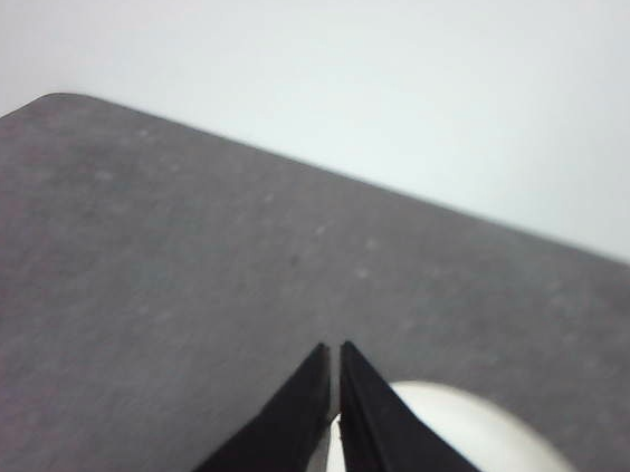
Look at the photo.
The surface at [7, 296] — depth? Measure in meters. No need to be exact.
It's 0.36 meters away.

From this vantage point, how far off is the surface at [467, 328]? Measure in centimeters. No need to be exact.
Estimated at 51 centimeters.

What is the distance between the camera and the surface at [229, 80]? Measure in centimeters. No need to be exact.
Approximately 70 centimeters.

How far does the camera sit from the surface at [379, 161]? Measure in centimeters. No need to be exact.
76 centimeters, roughly.

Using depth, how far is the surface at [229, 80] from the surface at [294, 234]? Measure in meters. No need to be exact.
Estimated: 0.27 meters.

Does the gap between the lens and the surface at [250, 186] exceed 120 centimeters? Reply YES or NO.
NO

